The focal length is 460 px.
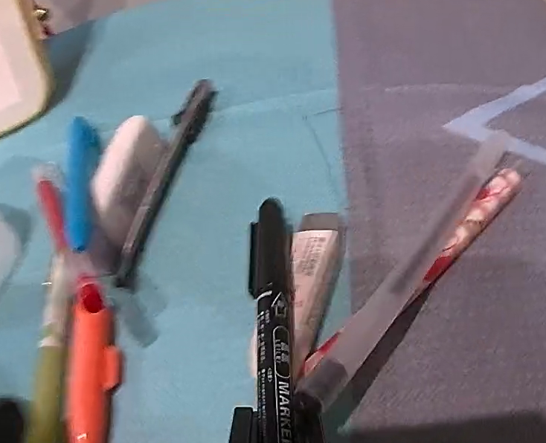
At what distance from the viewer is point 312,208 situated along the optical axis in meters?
0.182

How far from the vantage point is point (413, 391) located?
0.425 ft

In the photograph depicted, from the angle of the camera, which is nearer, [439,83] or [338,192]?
[338,192]

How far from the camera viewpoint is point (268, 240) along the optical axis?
0.502 feet

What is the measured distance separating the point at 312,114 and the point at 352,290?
0.099 meters

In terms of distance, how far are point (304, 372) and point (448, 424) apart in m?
0.047

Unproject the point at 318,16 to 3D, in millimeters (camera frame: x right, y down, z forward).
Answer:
(29, -139, 287)

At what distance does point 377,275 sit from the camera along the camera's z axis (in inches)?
6.20

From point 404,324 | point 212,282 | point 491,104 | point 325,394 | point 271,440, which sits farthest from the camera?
point 491,104

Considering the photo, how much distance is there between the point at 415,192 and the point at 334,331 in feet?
0.222

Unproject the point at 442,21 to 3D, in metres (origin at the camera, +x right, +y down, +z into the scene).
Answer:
(0.105, -0.131, 0.260)

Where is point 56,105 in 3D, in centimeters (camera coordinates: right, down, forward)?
(-14.9, -8.6, 28.9)

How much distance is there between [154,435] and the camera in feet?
0.447

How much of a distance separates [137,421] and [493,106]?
0.681ft

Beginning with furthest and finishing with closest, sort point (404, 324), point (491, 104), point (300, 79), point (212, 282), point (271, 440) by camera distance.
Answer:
point (300, 79) > point (491, 104) > point (212, 282) > point (404, 324) > point (271, 440)

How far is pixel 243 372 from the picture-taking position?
145mm

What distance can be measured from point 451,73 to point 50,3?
591 mm

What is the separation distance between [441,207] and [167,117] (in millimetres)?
151

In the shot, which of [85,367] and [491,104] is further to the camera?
[491,104]

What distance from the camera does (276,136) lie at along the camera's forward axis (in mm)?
214

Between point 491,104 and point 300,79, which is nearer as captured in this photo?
point 491,104

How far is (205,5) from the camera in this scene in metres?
0.336

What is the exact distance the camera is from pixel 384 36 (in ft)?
0.841
